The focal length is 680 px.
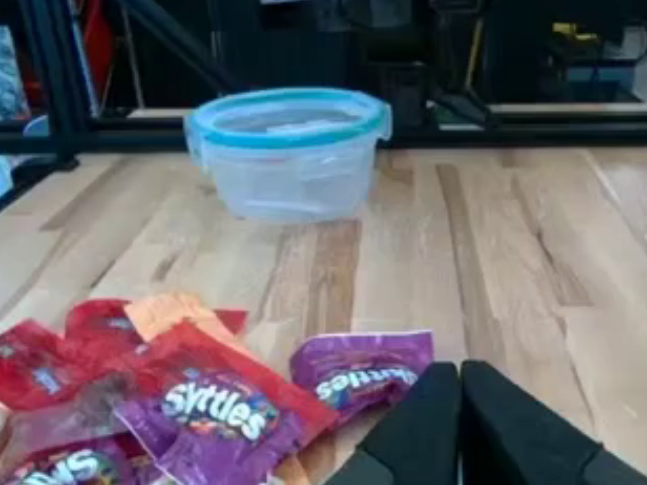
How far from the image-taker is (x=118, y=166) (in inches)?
28.60

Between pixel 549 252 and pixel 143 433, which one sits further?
pixel 549 252

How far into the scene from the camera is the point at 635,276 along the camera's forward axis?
45.4 centimetres

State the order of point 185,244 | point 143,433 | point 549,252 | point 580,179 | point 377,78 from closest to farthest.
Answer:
point 143,433 → point 549,252 → point 185,244 → point 580,179 → point 377,78

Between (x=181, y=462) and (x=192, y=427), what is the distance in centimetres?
1.6

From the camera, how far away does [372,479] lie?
0.066 meters

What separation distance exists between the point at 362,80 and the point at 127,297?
37.3 centimetres

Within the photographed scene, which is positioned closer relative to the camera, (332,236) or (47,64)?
(332,236)

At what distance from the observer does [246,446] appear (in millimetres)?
280

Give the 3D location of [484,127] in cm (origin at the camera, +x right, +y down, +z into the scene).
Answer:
(17.4, -12.4, 73.0)

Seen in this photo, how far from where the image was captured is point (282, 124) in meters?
0.618

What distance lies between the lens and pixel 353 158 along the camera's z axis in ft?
1.806

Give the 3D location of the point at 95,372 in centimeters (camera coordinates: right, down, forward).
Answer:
(-11.7, 6.8, 36.7)

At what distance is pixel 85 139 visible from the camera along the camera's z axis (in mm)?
764

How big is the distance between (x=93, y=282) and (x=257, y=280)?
0.115 metres

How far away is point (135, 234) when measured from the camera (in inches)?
22.44

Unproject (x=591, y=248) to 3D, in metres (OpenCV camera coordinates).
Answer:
(0.201, 0.005, 0.495)

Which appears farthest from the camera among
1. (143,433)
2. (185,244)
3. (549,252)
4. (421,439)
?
(185,244)

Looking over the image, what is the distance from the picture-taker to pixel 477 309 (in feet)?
1.405

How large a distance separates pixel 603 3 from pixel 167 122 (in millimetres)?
1765

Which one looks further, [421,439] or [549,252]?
[549,252]

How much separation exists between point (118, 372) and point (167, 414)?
6.3 cm

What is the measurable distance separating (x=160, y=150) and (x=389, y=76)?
257 mm
